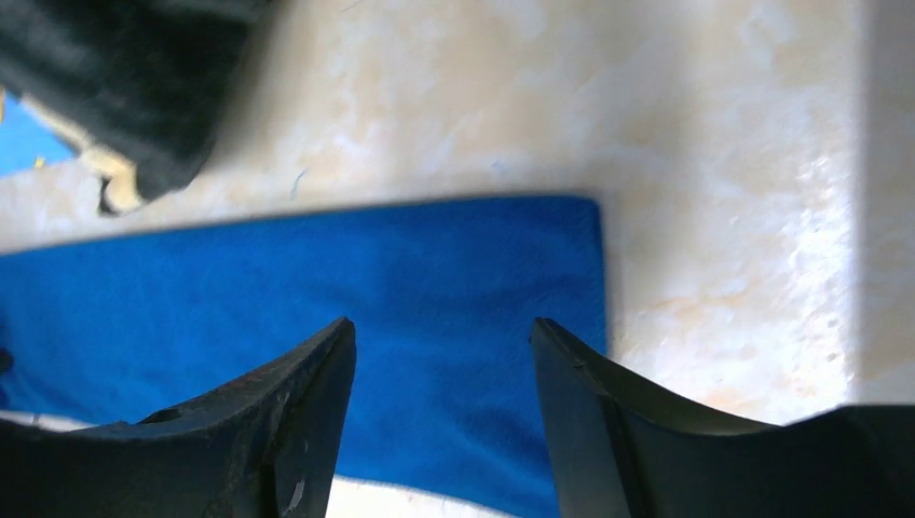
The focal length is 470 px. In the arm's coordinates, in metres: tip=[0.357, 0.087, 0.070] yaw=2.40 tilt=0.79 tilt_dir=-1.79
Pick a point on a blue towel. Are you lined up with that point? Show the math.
Blue towel: pixel (144, 315)
Where the gripper would land if lowered straight down: (505, 288)
Offset right in the image ≈ -0.259 m
Offset up in the image ≈ -0.050 m
Image right, in the arm's axes = (cos(yaw), sin(yaw)) = (cos(2.40), sin(2.40)) = (-0.737, 0.675)
Image up, in the arm's axes = (-sin(yaw), cos(yaw)) = (-0.675, -0.737)
Move = offset right * image right + offset up * image up = -0.259 * (-0.737, 0.675) + (-0.050) * (-0.675, -0.737) = (0.225, -0.138) m
Goal = tip + move = (0.357, 0.087) + (0.225, -0.138) = (0.582, -0.051) m
Distance to move = sqrt(0.225^2 + (-0.138)^2) = 0.264 m
Lined up (within 0.02 m)? 0.264 >= 0.02, so no
